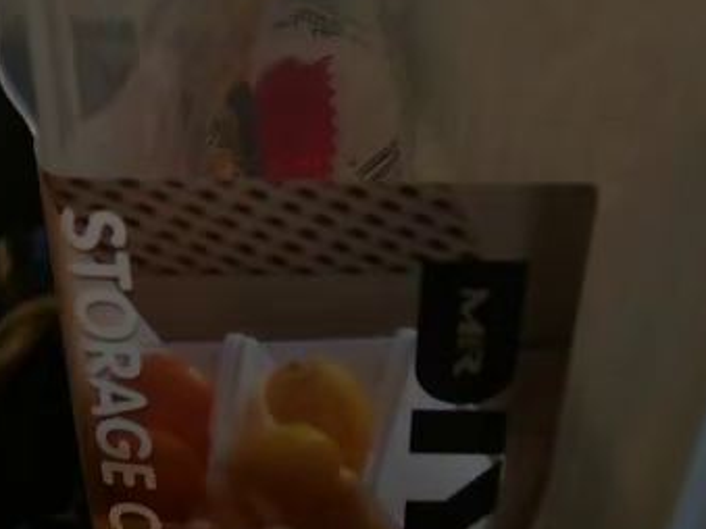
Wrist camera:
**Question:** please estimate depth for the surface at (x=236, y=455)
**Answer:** 66 mm

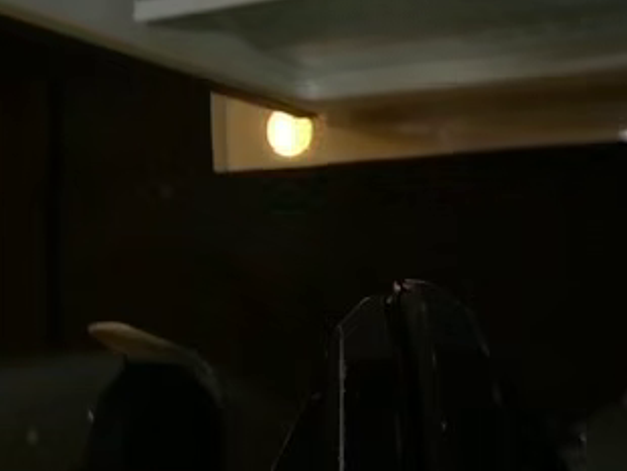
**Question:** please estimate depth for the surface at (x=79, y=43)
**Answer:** 444 mm

